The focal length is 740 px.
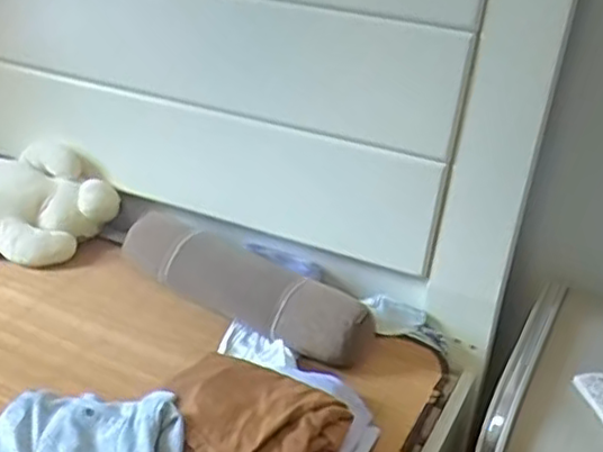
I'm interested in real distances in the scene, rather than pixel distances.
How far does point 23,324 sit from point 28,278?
13.0 cm

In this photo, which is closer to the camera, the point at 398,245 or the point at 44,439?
the point at 44,439

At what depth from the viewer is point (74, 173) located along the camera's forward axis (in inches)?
57.22

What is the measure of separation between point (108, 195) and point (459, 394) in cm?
73.4

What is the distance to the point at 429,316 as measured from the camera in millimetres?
1224

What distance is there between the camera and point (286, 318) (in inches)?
43.86

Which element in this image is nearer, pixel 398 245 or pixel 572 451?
pixel 572 451

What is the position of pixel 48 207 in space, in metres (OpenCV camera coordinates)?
(-0.467, -0.034, 1.379)

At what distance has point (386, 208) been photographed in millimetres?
1205

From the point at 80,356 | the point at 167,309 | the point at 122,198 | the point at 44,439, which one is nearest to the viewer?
the point at 44,439

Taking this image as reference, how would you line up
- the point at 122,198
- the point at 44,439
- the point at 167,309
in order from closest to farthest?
1. the point at 44,439
2. the point at 167,309
3. the point at 122,198

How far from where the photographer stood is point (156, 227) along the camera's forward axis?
1.344m

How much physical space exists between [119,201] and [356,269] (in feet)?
1.559

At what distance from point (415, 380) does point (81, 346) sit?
1.720ft

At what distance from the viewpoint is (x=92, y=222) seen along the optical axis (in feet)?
4.551

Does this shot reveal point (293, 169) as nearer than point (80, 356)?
No

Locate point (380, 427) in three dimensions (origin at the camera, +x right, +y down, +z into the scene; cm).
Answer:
(10.9, 27.9, 101.2)

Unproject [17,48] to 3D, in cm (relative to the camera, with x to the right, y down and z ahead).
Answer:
(-63.0, -39.2, 167.4)

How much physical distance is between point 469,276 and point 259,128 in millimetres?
424

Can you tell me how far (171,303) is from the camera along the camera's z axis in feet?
4.163

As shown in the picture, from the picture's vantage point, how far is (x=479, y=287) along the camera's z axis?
117.9 cm

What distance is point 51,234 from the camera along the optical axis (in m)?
1.333

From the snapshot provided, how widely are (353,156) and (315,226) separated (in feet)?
0.487
